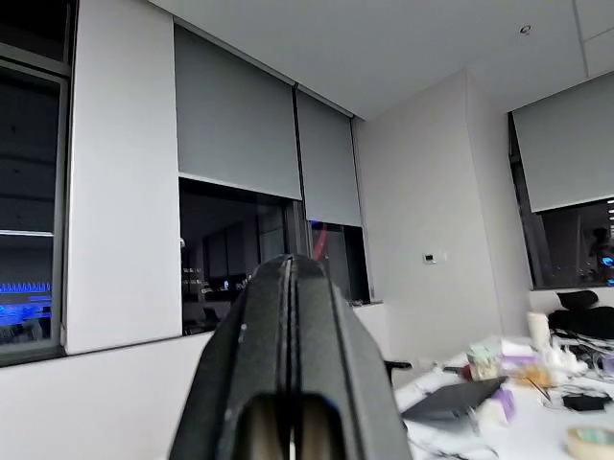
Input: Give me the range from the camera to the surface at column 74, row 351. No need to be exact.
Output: 46 in
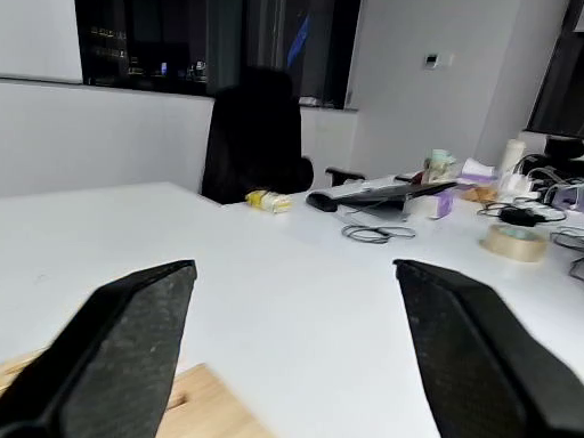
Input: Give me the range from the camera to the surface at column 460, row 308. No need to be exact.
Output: 3 in
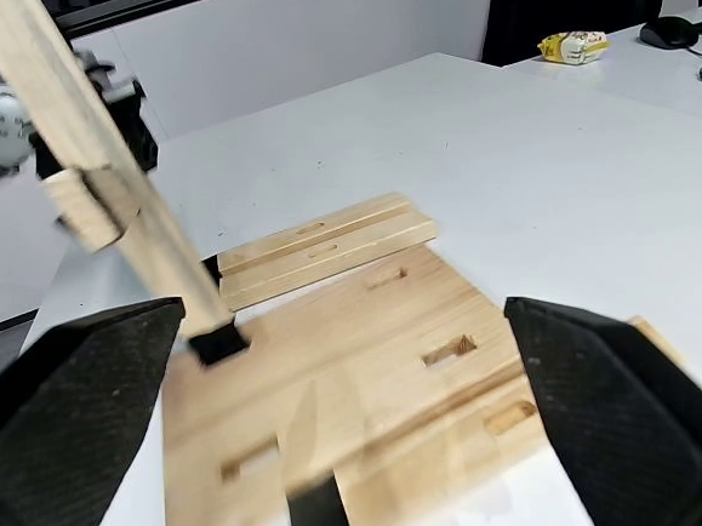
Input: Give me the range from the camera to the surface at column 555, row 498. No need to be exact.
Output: 7 in
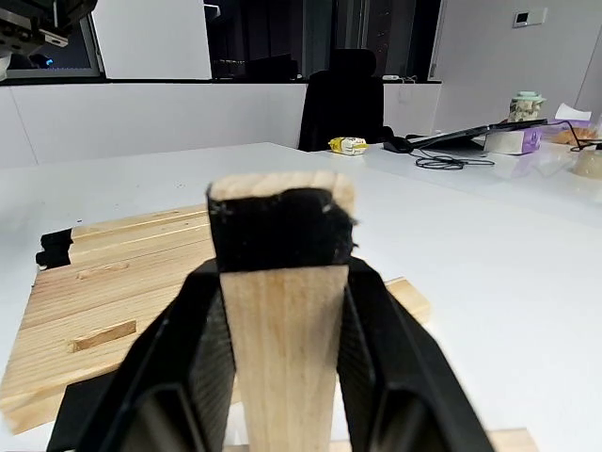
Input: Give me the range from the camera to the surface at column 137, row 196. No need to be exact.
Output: 19 in
